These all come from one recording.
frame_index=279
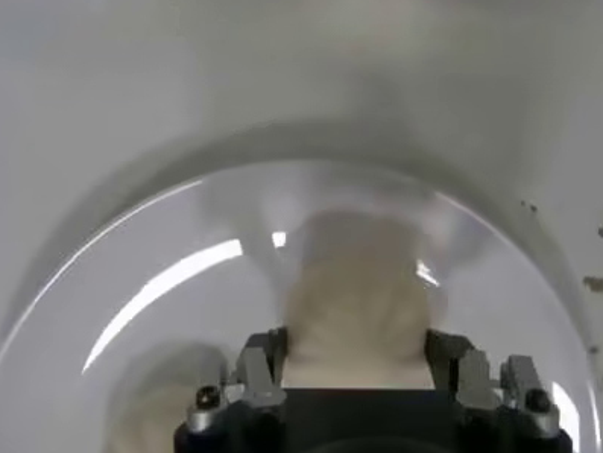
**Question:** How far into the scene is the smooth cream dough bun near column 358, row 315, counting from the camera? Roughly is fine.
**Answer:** roughly 23 centimetres

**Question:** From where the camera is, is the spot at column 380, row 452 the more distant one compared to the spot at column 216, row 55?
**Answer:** no

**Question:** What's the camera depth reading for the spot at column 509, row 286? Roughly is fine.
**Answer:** roughly 26 centimetres

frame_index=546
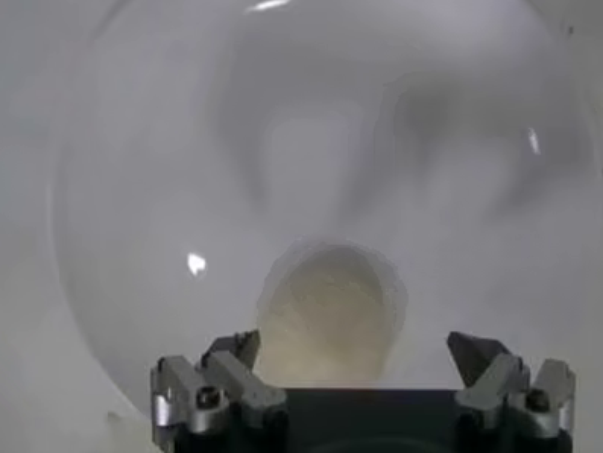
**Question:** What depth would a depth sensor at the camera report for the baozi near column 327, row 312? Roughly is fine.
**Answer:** roughly 31 centimetres

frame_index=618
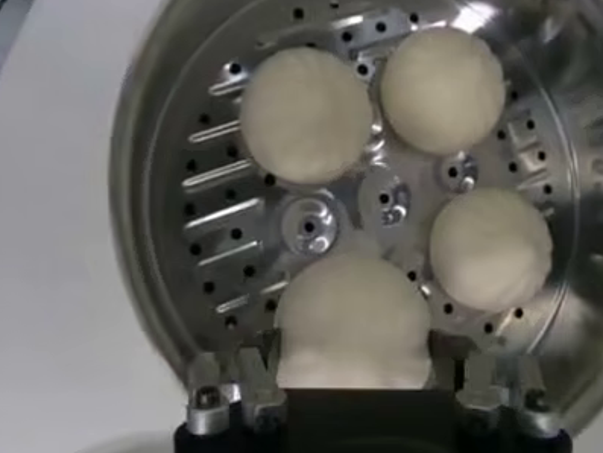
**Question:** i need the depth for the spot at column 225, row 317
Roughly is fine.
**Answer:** roughly 29 centimetres

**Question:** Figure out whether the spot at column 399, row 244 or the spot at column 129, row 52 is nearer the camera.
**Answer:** the spot at column 399, row 244

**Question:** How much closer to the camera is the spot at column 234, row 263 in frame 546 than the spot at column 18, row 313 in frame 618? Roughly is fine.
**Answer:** 10 centimetres

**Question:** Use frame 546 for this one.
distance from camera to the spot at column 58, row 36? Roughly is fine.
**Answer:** roughly 30 centimetres

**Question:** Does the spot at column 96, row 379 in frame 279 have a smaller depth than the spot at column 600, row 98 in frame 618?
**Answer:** yes

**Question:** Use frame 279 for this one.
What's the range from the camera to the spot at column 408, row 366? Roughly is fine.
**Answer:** roughly 23 centimetres

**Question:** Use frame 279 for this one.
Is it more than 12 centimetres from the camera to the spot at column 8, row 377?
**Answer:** yes

